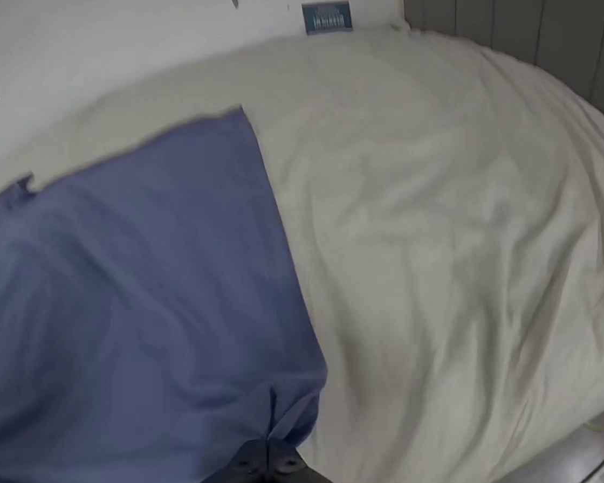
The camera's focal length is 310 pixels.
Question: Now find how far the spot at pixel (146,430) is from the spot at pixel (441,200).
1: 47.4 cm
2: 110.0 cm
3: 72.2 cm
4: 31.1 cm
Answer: 4

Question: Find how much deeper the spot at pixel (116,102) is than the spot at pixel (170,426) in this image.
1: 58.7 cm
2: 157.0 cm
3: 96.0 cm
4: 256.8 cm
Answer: 1

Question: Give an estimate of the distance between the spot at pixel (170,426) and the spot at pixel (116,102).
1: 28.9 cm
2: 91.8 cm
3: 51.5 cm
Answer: 2

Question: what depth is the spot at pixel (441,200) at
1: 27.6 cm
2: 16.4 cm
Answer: 1

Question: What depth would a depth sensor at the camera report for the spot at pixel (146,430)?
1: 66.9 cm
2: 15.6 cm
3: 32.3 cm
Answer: 2

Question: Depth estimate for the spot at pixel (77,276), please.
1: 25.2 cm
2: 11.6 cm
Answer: 1

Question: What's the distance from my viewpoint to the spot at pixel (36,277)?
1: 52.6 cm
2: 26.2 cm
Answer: 2

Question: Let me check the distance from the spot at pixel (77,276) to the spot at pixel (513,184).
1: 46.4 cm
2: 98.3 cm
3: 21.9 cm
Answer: 1

